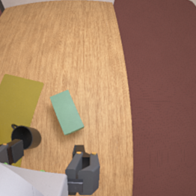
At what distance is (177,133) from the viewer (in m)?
1.546

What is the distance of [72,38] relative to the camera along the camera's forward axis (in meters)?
0.654

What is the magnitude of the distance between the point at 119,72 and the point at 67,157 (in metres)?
0.457

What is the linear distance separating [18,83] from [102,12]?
697 mm

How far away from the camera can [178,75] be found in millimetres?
1838

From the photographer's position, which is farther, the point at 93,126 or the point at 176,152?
the point at 176,152

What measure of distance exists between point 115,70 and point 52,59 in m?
0.319

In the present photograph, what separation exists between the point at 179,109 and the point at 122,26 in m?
1.603

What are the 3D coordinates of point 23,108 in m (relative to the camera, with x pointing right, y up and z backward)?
(-0.327, -0.049, -0.510)

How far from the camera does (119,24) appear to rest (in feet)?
6.501

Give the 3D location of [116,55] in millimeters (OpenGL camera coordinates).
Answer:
(101, 220, -656)

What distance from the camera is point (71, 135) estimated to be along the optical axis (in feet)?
1.675

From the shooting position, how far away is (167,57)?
6.255ft

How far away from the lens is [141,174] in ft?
4.368

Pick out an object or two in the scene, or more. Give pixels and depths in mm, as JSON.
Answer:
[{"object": "box", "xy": [66, 112], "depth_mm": 438}, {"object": "mug", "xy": [26, 136], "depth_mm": 475}]

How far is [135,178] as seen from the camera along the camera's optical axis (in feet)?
4.296
